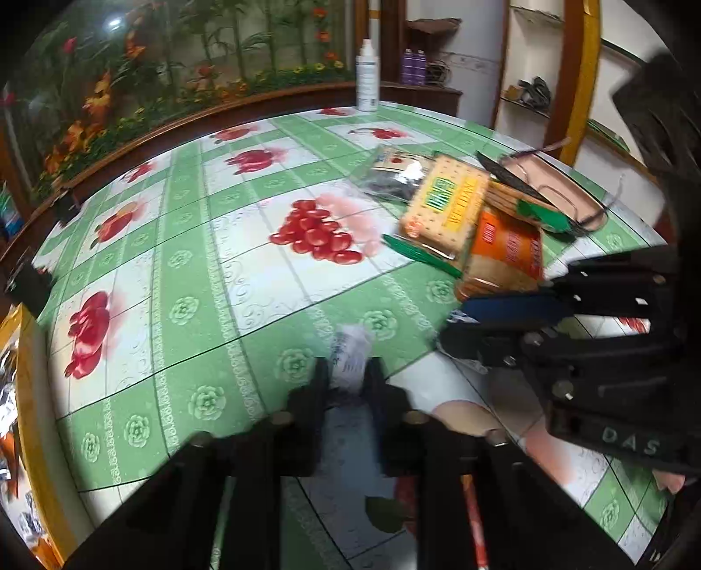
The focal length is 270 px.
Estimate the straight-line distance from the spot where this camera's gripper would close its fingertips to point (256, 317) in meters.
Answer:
0.061

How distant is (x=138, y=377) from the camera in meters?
0.121

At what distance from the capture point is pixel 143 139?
2.361 feet

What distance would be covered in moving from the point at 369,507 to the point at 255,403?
7.2cm

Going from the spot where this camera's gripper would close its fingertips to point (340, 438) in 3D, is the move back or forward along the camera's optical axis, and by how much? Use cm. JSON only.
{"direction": "back", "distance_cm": 2.3}

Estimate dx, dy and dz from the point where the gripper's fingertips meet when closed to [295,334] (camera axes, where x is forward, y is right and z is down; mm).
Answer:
(12, -29, -13)

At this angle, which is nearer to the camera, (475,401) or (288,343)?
(475,401)

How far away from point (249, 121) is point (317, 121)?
0.772m

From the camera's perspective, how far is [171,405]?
11.3cm

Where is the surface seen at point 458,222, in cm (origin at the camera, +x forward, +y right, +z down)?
(16.9, 7.5, -5.0)

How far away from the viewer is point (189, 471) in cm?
5.1

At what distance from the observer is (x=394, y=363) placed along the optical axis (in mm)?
131

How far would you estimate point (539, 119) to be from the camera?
773 mm

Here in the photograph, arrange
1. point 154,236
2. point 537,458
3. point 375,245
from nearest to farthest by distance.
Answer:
point 537,458 < point 375,245 < point 154,236

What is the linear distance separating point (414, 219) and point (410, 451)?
5.65 inches

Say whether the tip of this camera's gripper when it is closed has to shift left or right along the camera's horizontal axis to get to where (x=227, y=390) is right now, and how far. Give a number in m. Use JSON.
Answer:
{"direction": "left", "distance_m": 0.061}

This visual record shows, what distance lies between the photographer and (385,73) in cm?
112.7

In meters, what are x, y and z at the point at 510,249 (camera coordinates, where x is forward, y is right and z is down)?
(0.158, 0.110, -0.031)

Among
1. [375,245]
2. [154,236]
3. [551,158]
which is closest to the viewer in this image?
[375,245]

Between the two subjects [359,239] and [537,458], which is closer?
[537,458]

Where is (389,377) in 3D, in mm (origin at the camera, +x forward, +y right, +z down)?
(127, 20, 40)

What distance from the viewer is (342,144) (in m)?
0.329

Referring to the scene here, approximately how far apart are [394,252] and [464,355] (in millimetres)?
92

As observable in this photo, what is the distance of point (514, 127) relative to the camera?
0.906 m

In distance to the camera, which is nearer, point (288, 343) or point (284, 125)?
point (288, 343)

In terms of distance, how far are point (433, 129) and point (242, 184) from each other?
0.338 m

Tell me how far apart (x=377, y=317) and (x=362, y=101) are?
0.534 m
